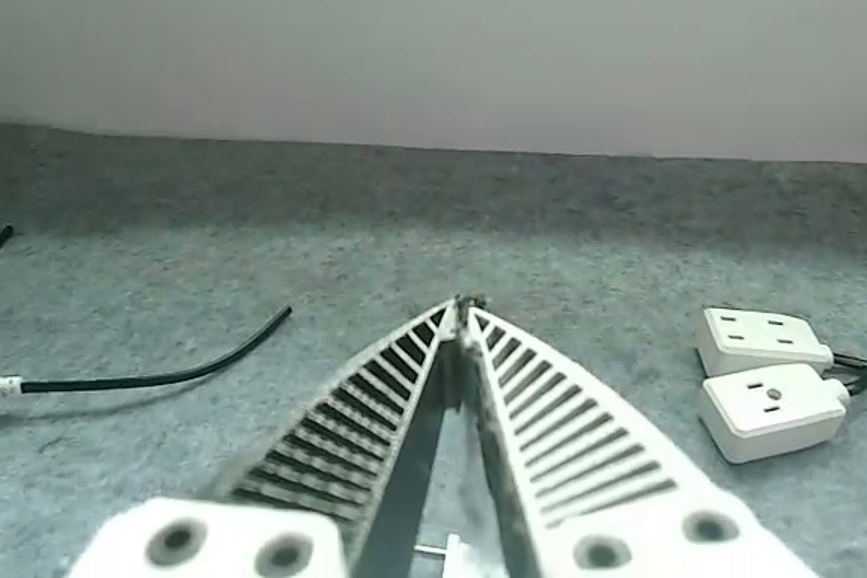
Determine the physical width of the white plug at pixel (777, 408). Use inches. Digits only. 1.3
Can you estimate how long the white plug at pixel (777, 408) is in inches? Digits only. 2.3
